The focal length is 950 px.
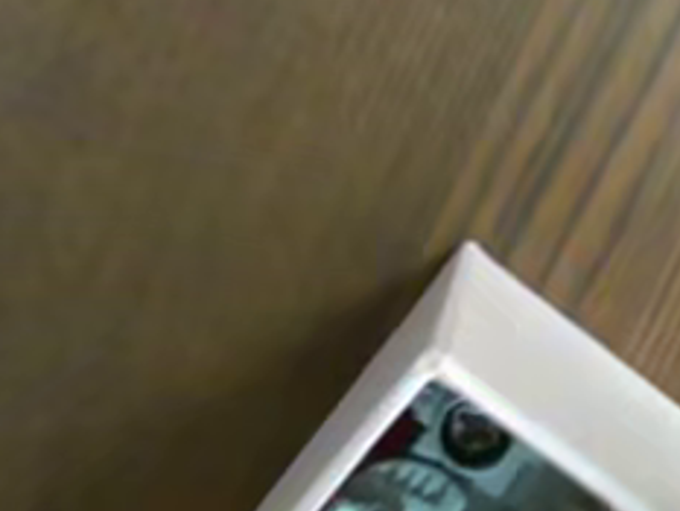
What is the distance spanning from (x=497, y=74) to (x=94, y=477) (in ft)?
0.417

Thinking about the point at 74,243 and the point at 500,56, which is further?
the point at 74,243

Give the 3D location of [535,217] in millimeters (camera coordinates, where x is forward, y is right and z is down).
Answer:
(201, 42, -8)

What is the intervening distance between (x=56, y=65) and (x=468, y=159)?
8.9 centimetres

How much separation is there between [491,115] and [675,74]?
40 mm

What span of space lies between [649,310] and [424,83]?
0.225 ft

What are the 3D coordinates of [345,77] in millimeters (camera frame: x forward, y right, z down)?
(205, 2, -37)

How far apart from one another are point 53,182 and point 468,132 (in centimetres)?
9.0

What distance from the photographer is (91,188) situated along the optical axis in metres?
0.217

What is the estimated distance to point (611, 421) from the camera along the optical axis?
0.134m

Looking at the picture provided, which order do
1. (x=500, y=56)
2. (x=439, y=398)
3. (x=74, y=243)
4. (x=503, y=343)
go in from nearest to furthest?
(x=503, y=343) → (x=439, y=398) → (x=500, y=56) → (x=74, y=243)

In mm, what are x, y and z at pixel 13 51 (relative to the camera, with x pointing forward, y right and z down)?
(217, -67, -43)

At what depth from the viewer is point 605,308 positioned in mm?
200

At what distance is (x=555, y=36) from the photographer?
0.196m

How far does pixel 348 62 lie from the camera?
0.204 meters

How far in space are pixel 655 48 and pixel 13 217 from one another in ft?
0.467

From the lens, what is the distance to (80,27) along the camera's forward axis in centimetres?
21.4

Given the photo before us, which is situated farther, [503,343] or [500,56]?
[500,56]

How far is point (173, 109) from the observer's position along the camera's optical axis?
0.696ft

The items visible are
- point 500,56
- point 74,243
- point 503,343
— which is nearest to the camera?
point 503,343

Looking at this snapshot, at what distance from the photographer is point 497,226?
0.202 meters

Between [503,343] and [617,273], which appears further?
[617,273]

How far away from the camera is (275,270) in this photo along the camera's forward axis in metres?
0.212
